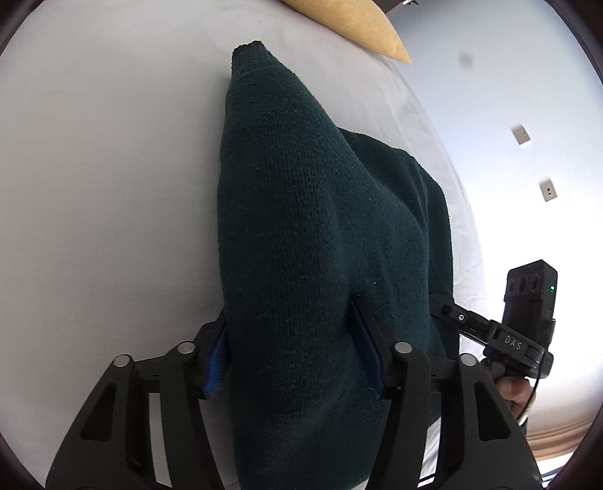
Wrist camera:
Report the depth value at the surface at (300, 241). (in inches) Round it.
4
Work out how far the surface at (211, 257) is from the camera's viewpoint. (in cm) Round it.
16
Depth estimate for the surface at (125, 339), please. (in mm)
108
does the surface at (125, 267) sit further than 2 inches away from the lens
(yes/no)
Yes
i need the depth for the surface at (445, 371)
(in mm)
63
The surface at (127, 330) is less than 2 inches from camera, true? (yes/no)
No
